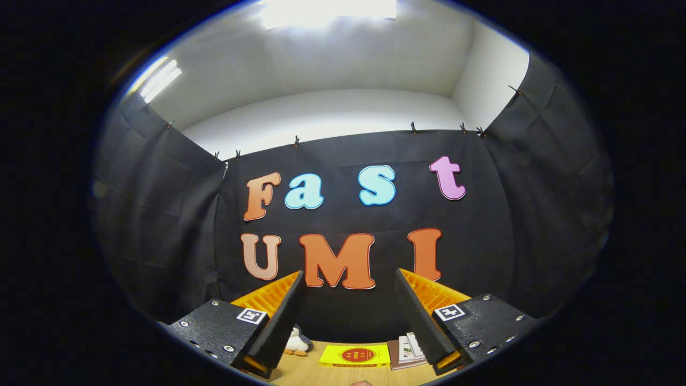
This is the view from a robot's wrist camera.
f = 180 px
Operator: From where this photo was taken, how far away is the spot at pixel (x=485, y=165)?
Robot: About 79.2 cm
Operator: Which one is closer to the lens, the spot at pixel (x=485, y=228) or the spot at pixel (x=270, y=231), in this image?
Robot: The spot at pixel (x=485, y=228)
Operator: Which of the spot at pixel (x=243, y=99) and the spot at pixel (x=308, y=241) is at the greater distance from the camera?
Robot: The spot at pixel (x=243, y=99)
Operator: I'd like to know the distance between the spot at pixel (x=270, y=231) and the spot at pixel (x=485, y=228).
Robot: About 112.5 cm
